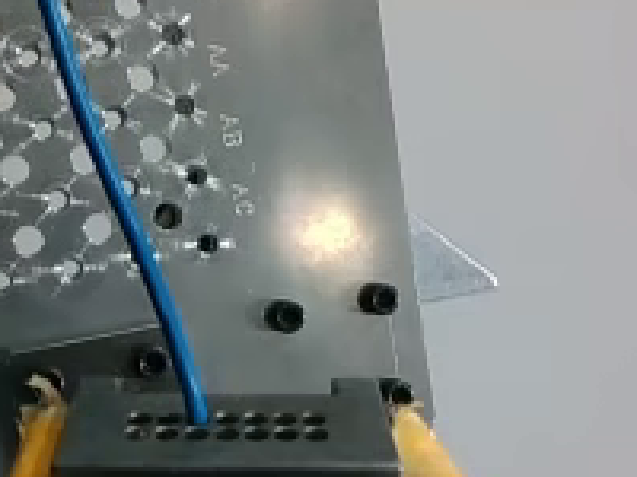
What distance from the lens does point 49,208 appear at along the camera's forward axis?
0.261 metres

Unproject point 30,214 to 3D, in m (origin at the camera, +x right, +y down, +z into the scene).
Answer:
(-0.080, -0.007, 0.260)

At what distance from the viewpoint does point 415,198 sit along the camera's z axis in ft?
1.034

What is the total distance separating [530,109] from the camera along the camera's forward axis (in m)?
0.328

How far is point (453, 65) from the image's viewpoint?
318 millimetres

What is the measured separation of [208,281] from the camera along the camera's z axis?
275 mm

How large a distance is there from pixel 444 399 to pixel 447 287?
0.041 m

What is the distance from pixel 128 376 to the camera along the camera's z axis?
0.264 m

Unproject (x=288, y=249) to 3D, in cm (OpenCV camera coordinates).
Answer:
(-0.9, 0.3, 28.2)

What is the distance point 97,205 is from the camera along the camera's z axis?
0.870ft

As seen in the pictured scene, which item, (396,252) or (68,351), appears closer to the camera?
(68,351)

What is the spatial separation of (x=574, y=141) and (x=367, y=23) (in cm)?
9.0

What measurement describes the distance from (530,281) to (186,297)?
0.124 meters

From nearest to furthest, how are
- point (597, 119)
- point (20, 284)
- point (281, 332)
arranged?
point (20, 284) → point (281, 332) → point (597, 119)

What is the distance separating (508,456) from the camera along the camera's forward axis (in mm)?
338

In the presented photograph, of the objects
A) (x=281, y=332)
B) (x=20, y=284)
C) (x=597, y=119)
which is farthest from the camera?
(x=597, y=119)

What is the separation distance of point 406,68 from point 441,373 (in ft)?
0.331

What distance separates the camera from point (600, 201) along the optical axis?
33.9 centimetres

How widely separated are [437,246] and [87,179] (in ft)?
0.377

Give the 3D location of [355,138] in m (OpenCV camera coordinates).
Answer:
(0.010, -0.029, 0.287)

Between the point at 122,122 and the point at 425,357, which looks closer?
the point at 122,122

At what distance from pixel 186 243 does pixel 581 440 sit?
16.4cm
